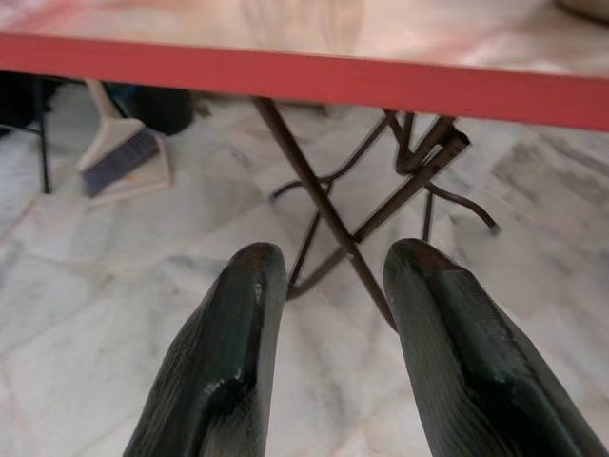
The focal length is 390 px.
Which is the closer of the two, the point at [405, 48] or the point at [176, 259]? the point at [405, 48]
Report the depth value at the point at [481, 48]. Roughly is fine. about 155 mm
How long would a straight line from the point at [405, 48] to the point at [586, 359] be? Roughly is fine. about 915 mm
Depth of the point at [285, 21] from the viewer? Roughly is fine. about 187 mm
